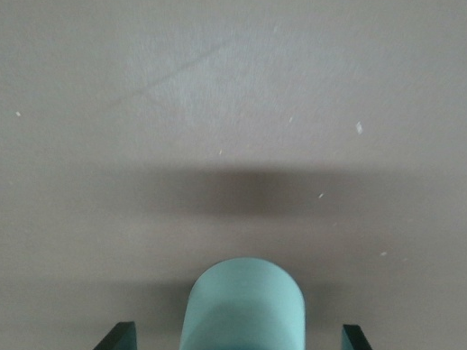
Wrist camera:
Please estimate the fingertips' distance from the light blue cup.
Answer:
2 centimeters
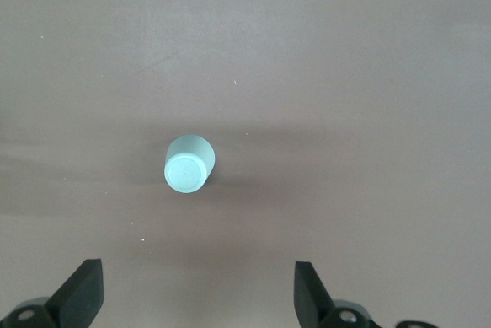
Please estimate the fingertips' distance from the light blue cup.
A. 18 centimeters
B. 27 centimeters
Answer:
B.
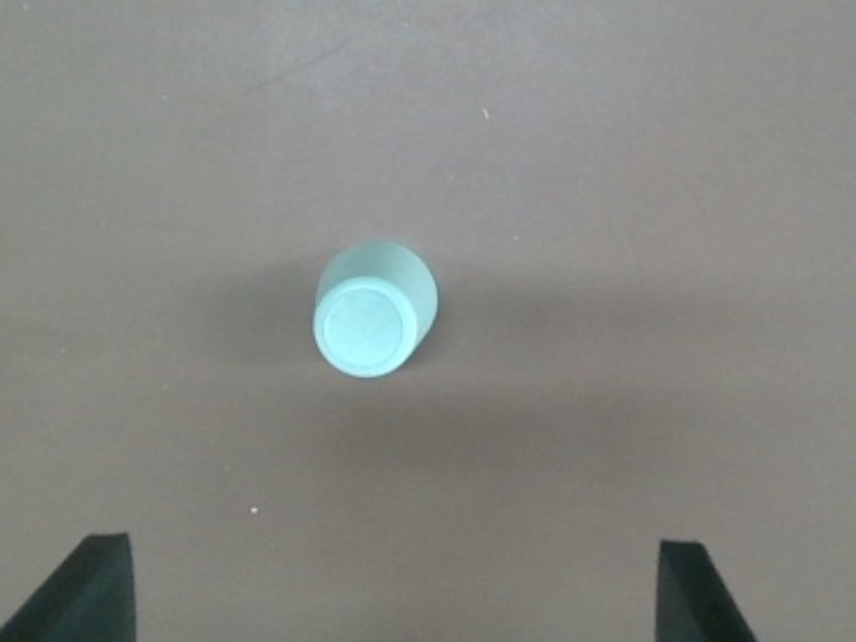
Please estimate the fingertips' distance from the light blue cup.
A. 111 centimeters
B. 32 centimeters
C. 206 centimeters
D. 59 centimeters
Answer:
B.
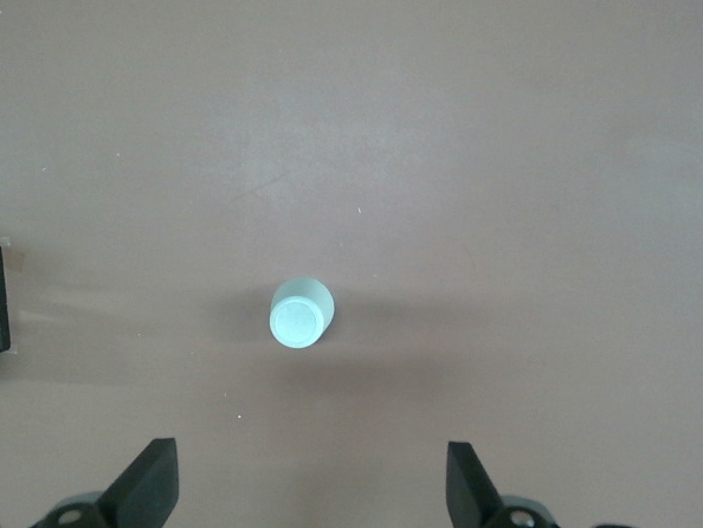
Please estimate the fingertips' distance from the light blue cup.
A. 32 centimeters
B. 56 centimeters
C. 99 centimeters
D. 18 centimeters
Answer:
A.
